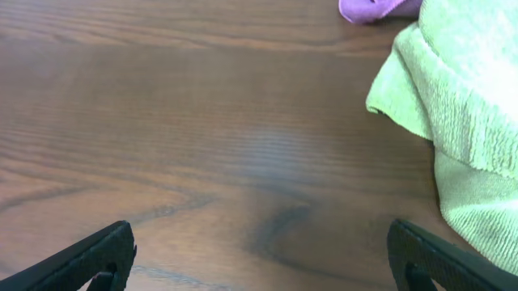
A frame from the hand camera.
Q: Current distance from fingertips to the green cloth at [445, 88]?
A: 7.6 in
